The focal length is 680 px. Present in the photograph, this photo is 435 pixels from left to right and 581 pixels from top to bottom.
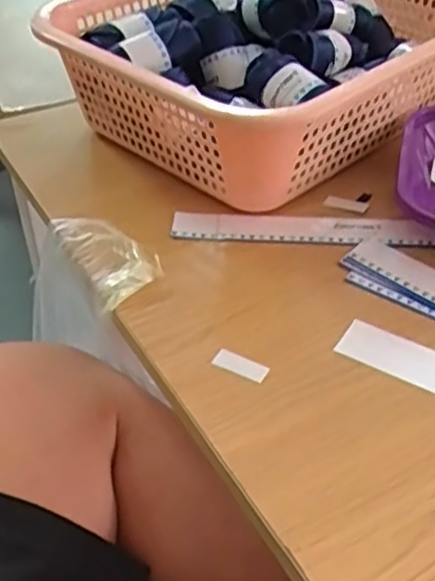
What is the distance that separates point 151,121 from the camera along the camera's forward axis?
557mm

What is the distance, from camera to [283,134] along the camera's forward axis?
47.9cm

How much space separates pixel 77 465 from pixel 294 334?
169 mm

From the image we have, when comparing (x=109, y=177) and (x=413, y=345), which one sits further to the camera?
(x=109, y=177)

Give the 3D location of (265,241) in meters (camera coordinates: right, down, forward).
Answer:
(0.037, -0.037, 0.523)

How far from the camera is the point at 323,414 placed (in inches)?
15.65

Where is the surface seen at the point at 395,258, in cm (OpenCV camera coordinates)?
(13.2, -2.4, 50.1)

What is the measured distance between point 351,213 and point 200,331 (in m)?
0.18

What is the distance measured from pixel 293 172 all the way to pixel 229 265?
8.7cm

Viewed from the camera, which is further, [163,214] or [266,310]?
[163,214]

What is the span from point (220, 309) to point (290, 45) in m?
0.26

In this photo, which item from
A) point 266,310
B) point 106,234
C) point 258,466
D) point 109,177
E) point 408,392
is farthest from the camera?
point 109,177

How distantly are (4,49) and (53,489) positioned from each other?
66.5 centimetres

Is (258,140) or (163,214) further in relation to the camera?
(163,214)

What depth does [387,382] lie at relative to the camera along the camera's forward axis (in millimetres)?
413

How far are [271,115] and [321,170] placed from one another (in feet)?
0.34

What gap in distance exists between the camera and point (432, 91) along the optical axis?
0.61m

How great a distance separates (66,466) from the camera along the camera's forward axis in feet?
1.46

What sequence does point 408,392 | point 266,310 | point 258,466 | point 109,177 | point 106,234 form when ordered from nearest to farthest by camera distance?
point 258,466
point 408,392
point 266,310
point 106,234
point 109,177

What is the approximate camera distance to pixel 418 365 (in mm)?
420

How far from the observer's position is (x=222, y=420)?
39.3 cm

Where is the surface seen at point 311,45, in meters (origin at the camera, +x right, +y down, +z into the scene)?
(0.079, -0.205, 0.583)

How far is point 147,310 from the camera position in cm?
46.1
